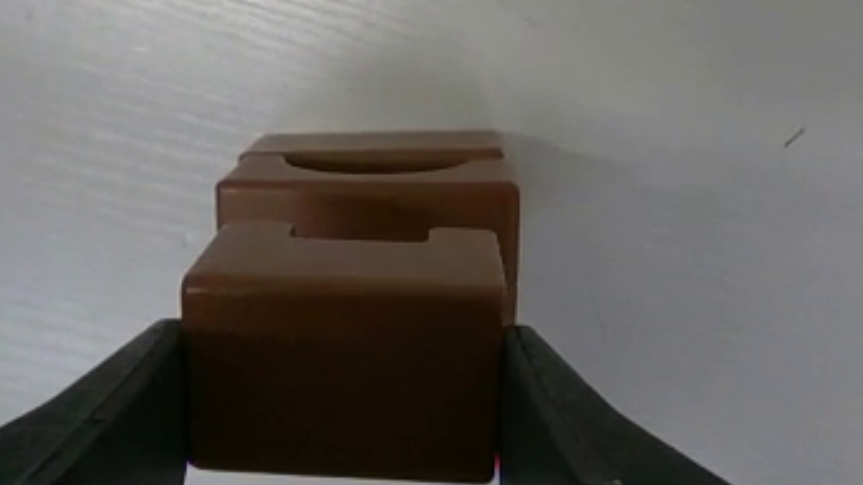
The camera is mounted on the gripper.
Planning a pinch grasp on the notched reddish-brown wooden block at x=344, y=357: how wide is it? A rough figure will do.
4 centimeters
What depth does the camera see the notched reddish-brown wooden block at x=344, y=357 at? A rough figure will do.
13 centimeters
